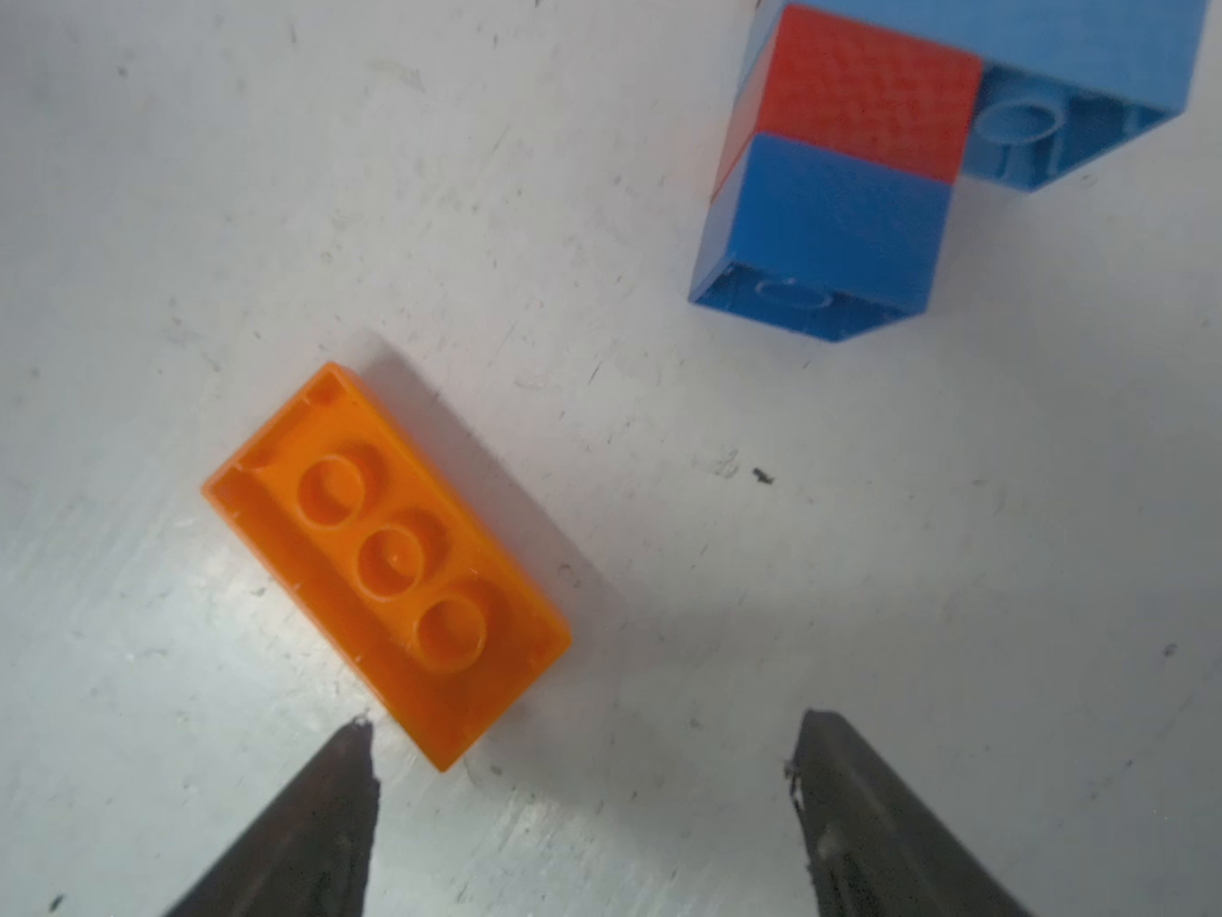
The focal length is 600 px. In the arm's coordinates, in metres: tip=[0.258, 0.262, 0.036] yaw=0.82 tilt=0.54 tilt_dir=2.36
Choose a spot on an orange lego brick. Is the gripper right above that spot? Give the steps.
Orange lego brick: at (391, 569)
Spot straight below the gripper: (571, 696)
Gap right in the image ≈ -0.032 m
Gap up in the image ≈ 0.023 m
Image right, in the arm's axes = (cos(yaw), sin(yaw)) = (cos(0.82), sin(0.82)) = (0.682, 0.731)
Image up, in the arm's axes = (-sin(yaw), cos(yaw)) = (-0.731, 0.682)
Move = gap right * image right + gap up * image up = -0.032 * (0.682, 0.731) + 0.023 * (-0.731, 0.682) = (-0.039, -0.008) m
Target = tip + move = (0.258, 0.262) + (-0.039, -0.008) = (0.219, 0.254) m
Length of the move = sqrt((-0.039)^2 + (-0.008)^2) = 0.040 m
Lined up (within 0.02 m)? 0.040 >= 0.02, so no
